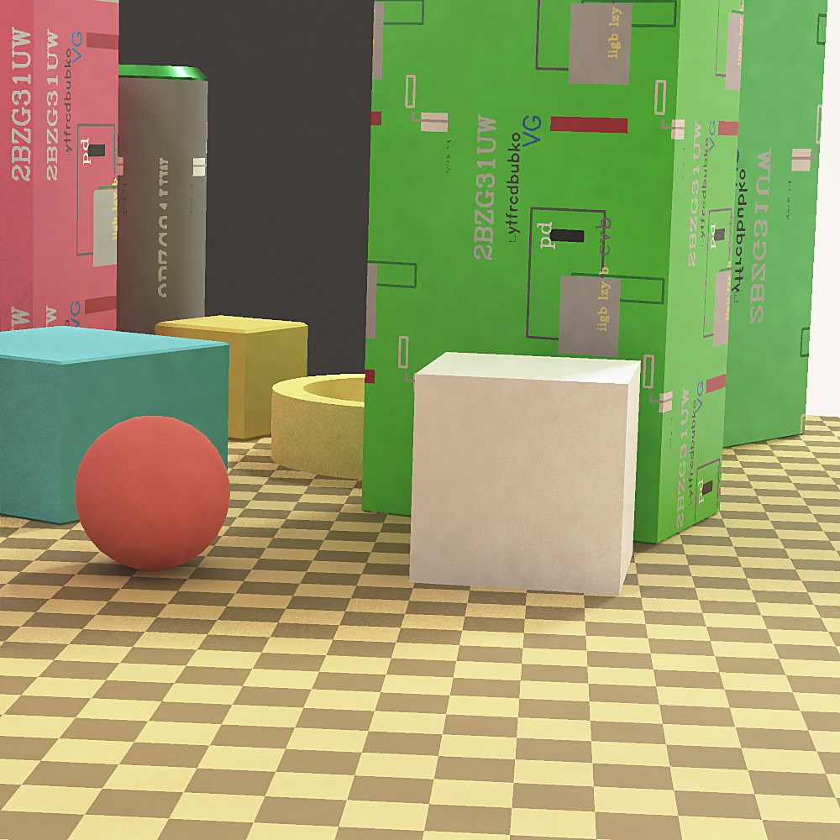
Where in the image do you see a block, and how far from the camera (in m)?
[524,472], 0.546 m

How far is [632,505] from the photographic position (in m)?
0.588

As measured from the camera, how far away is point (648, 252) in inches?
23.73

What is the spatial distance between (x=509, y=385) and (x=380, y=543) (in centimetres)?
8.1

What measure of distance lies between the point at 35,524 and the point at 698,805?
0.943 feet

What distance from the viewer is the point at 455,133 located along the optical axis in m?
0.623

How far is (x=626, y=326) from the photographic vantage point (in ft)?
1.994

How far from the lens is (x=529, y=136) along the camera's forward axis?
0.613 m

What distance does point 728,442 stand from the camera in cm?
79.9

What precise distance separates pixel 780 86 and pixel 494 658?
381mm

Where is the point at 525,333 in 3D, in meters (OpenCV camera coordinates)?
(0.030, -0.025, 0.621)

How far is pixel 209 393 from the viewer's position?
0.667m

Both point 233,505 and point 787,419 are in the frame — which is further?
point 787,419

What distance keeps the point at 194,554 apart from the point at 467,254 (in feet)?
0.427

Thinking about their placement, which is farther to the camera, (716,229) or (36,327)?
(36,327)

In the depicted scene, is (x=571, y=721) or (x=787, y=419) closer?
(x=571, y=721)

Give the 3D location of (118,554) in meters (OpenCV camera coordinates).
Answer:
(-0.076, 0.034, 0.549)

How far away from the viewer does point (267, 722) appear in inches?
16.69
